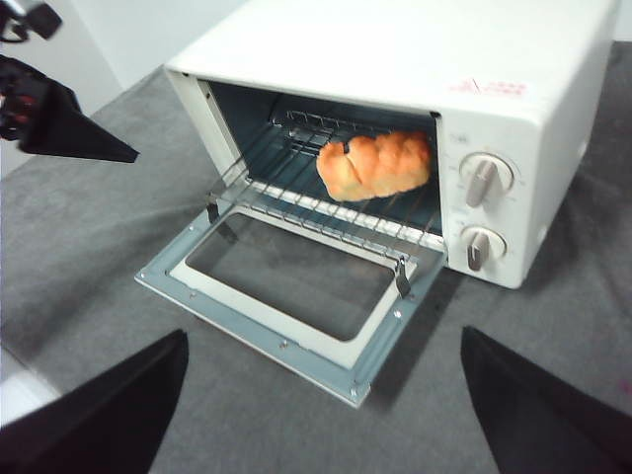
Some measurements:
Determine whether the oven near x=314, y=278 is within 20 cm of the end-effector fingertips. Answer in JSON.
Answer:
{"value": false}
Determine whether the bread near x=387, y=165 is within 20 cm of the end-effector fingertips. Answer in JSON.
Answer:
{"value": false}
